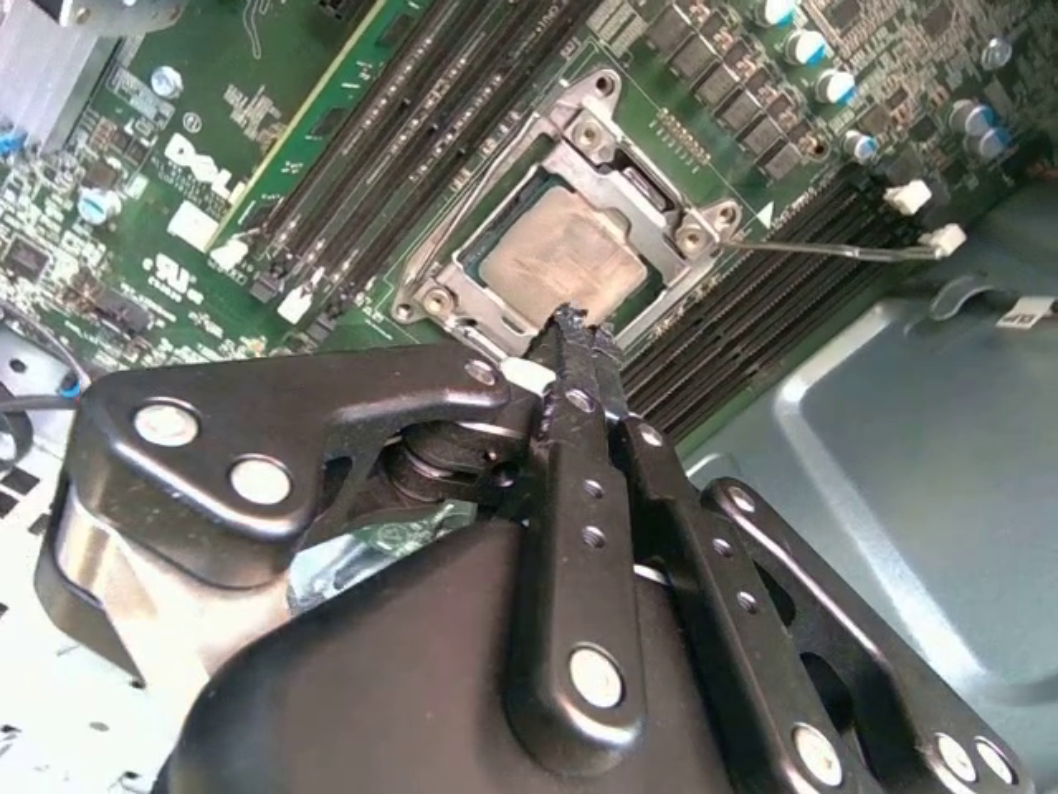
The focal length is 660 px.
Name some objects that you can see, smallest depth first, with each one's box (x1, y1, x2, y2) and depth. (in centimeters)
- silver metal heatsink: [0, 0, 117, 154]; 17.1 cm
- capacitor: [785, 30, 827, 66]; 17.6 cm
- black RAM slot: [261, 0, 476, 240]; 17.7 cm
- capacitor: [815, 69, 856, 104]; 18.2 cm
- capacitor: [150, 66, 183, 101]; 18.2 cm
- black RAM slot: [321, 0, 595, 326]; 18.3 cm
- capacitor: [980, 36, 1013, 71]; 18.4 cm
- capacitor: [949, 99, 997, 137]; 18.8 cm
- capacitor: [967, 127, 1012, 162]; 19.0 cm
- capacitor: [843, 131, 879, 165]; 19.0 cm
- capacitor: [76, 189, 122, 227]; 19.3 cm
- green motherboard: [0, 0, 1058, 371]; 19.8 cm
- black RAM slot: [625, 172, 919, 438]; 22.9 cm

